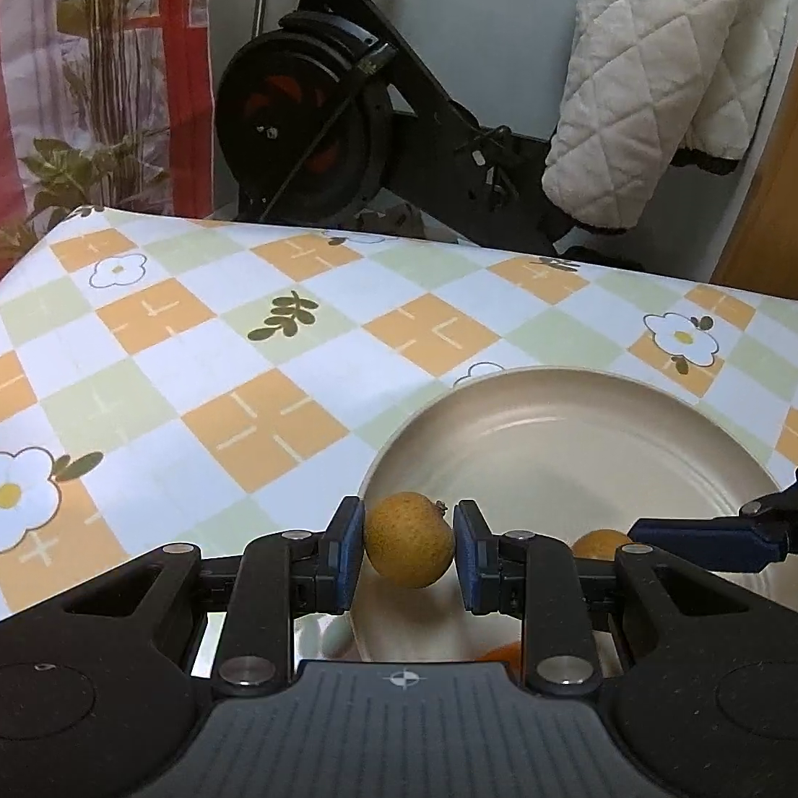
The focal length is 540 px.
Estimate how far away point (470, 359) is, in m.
0.286
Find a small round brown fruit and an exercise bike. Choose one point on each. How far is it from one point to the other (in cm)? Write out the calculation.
Small round brown fruit: pixel (408, 539), depth ≈ 14.0 cm
Exercise bike: pixel (311, 134), depth ≈ 103.7 cm
Offset across the image ≈ 59.9 cm
Depth offset = 103.7 - 14.0 = 89.7 cm
Distance = √(offset across the image² + depth offset²) = √(59.9² + 89.7²) = 107.9 cm
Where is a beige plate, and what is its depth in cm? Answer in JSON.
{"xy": [564, 454], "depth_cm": 23.1}
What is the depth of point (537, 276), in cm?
35.9
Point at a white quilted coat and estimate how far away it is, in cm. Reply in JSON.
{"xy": [680, 4], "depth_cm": 49.2}
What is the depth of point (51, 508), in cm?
18.6
